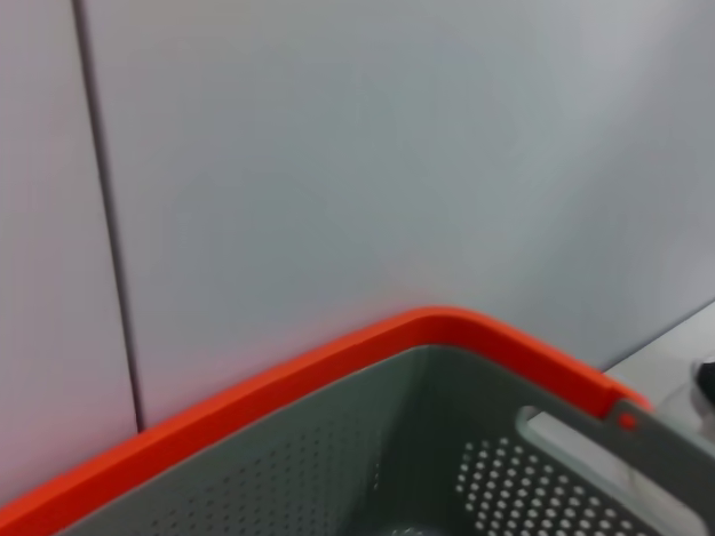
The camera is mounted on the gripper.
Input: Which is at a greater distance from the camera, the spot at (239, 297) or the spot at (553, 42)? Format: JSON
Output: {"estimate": "spot at (553, 42)"}
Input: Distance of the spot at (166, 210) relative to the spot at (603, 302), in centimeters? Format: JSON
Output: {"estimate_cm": 44.0}
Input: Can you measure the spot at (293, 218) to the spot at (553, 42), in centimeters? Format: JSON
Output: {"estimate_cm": 18.3}
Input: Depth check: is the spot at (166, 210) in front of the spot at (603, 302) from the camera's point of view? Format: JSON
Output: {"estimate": true}
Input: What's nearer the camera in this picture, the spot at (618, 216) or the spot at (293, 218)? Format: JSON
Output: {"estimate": "spot at (293, 218)"}
